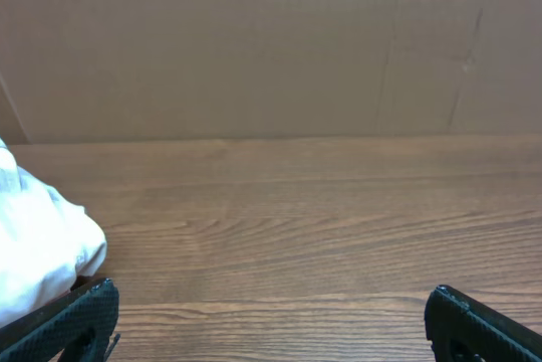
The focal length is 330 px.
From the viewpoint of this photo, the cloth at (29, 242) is 10 in away.
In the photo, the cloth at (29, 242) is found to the left of the gripper.
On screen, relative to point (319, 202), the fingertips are lower.
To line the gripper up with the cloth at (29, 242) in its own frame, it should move 7 in left and 3 in down.
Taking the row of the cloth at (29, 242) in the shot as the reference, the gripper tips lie below it.
